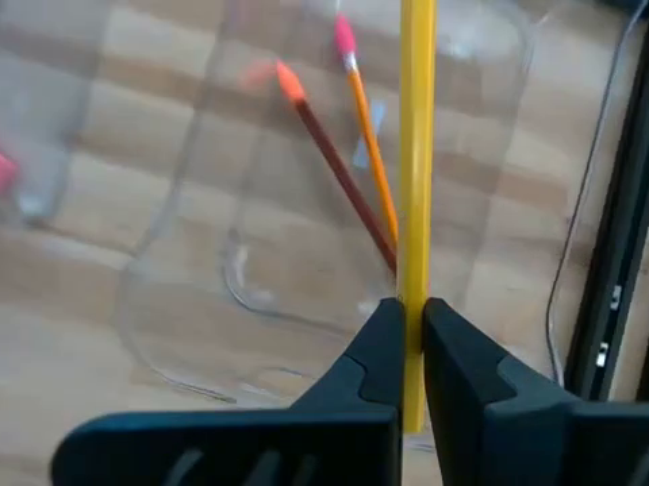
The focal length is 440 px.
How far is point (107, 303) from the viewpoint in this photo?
0.876ft

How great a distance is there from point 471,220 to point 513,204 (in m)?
0.030

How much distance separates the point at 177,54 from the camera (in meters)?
0.268

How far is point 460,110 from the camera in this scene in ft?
0.889

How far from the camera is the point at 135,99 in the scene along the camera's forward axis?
0.267 m

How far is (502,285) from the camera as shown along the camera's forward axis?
0.893 feet

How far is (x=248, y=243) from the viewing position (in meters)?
0.269

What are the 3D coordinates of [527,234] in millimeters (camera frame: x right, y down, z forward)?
(132, -6, 272)

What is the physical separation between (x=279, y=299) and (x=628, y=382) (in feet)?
0.781

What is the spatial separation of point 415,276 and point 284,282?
0.588ft

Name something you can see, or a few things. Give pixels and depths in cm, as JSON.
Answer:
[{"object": "yellow pencil", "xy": [417, 135], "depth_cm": 9.3}]

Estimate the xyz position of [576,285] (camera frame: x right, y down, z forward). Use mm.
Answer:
(167, 28, 272)

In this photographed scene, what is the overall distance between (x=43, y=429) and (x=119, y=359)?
56mm

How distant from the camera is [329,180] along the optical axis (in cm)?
27.0

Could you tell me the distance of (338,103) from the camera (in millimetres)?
269
